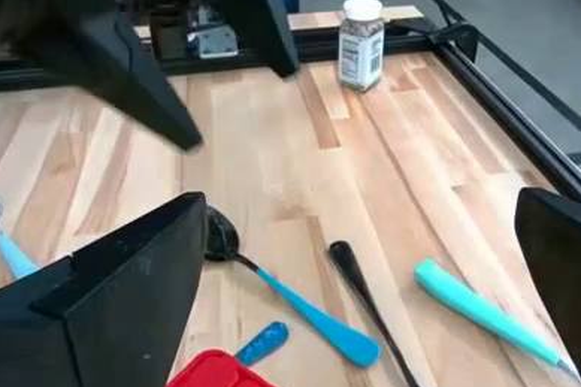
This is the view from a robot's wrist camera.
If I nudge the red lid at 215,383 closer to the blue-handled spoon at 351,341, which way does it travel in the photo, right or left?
right

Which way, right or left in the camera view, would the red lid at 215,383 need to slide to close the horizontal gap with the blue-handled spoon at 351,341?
right

